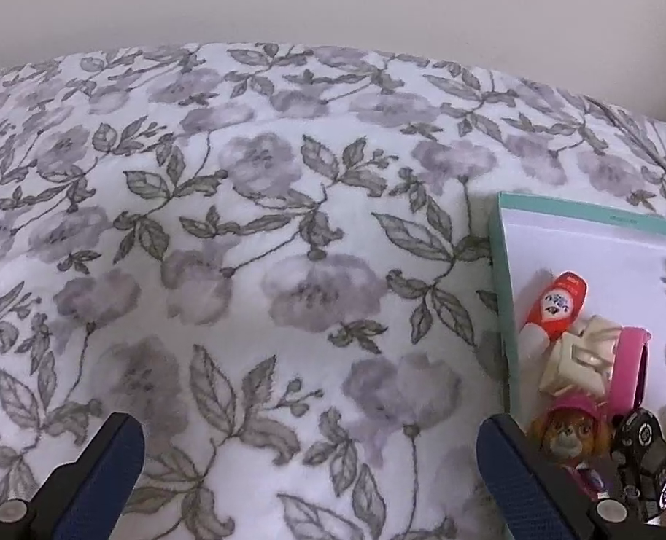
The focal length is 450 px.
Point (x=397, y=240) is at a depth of 305 mm.
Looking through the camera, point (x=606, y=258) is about 297 mm away.
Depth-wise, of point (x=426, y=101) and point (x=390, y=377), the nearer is point (x=390, y=377).
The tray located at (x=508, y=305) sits 250 mm from the camera.
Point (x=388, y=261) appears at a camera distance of 296 mm.
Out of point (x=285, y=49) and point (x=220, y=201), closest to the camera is point (x=220, y=201).
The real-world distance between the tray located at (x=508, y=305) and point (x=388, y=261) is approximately 85 mm.
